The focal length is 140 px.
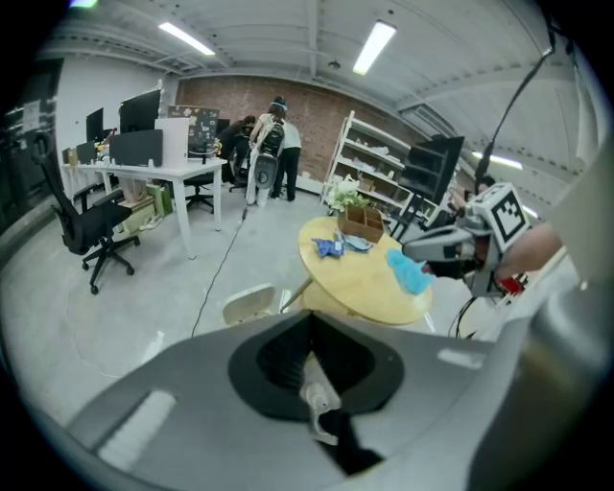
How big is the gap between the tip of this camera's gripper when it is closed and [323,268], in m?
0.321

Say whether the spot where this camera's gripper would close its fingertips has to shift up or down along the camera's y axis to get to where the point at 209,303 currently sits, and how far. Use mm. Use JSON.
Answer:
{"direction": "down", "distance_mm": 399}

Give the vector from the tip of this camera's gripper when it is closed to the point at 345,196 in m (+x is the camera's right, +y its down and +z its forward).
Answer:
(0.167, -0.249, 0.533)

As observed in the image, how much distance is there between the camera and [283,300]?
105.2cm

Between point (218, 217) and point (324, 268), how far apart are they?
143.0 centimetres

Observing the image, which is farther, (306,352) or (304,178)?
(304,178)

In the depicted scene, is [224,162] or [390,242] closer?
[390,242]

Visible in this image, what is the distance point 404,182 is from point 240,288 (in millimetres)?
2554

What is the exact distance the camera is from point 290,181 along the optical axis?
2525 mm

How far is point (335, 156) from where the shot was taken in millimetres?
3040

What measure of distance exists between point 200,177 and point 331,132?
2.942 meters

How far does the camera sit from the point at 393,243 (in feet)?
2.342

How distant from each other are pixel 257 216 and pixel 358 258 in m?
1.770

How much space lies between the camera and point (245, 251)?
4.436ft

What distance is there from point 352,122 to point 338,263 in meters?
3.173

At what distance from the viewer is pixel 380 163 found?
306.9cm

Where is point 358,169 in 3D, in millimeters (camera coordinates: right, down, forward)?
(1115, -1534, 2932)

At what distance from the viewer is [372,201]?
11.011 ft

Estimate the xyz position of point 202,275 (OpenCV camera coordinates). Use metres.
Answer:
(-0.839, 0.300, 0.987)

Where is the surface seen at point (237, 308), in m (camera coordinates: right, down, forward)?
(-0.220, 0.219, 0.398)

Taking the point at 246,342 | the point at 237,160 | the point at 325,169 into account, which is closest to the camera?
the point at 246,342

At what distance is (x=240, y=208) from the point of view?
2023 mm

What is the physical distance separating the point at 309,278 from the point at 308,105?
3718 mm

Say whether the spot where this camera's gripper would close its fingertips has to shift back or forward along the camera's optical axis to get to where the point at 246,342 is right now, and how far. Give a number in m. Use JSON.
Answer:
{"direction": "back", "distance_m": 0.056}

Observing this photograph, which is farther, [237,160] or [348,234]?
[237,160]

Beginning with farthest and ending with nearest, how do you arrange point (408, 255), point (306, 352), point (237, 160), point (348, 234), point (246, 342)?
point (237, 160)
point (348, 234)
point (408, 255)
point (306, 352)
point (246, 342)

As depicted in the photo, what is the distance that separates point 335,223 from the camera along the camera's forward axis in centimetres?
70.6
